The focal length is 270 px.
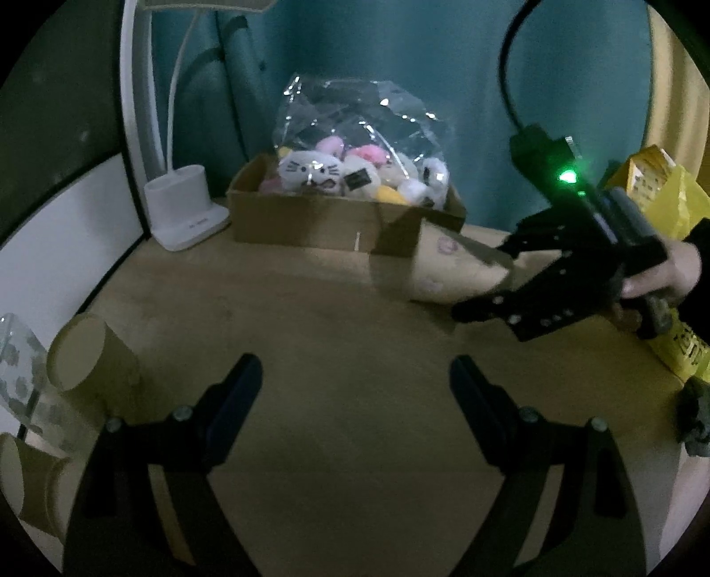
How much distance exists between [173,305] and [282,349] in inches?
4.85

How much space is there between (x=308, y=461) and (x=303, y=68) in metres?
0.395

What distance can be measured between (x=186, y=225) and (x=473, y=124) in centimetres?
40.7

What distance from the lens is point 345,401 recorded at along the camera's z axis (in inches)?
6.89

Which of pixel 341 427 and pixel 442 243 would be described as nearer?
pixel 341 427

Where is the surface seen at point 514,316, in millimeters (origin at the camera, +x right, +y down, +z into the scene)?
(101, 17, 148)

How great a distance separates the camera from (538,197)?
0.343 meters

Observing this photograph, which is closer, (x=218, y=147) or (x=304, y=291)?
(x=304, y=291)

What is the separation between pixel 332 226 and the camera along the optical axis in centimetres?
27.7

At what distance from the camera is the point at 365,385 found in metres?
0.186

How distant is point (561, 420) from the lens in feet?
0.523

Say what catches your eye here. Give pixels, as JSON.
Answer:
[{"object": "yellow bag", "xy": [657, 194]}]

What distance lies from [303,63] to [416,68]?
139mm

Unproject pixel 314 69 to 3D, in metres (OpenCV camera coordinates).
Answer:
(-0.048, -0.269, 0.252)

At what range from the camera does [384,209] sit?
0.258 meters

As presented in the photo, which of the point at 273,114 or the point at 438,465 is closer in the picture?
the point at 438,465

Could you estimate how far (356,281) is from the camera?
267 millimetres

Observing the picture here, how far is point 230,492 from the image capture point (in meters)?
0.116
